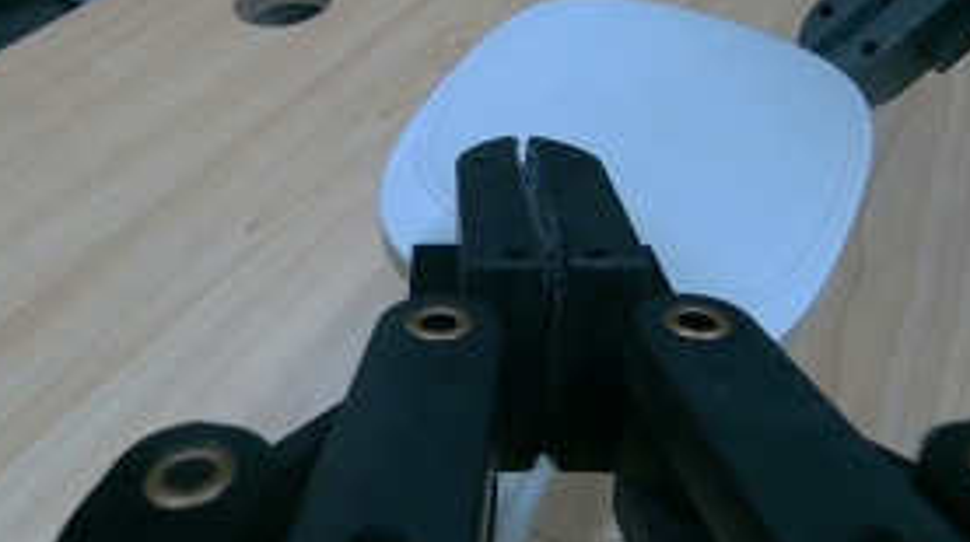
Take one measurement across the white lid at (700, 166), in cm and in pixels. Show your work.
Real size: about 7.0 cm
Opposite edges: (415, 118), (860, 194)
Size in pixels = sqrt((860 - 415)^2 + (194 - 118)^2) = 451 px
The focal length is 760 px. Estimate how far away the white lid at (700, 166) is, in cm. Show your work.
Depth = focal length * real size / size in pixels = 760 * 7.0 / 451 = 11.8 cm
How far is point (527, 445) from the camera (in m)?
0.088
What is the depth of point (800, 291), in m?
0.098
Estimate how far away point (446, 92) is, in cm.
13.6
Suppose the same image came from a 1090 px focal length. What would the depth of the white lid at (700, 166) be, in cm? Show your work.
Depth = focal length * real size / size in pixels = 1090 * 7.0 / 451 = 16.9 cm
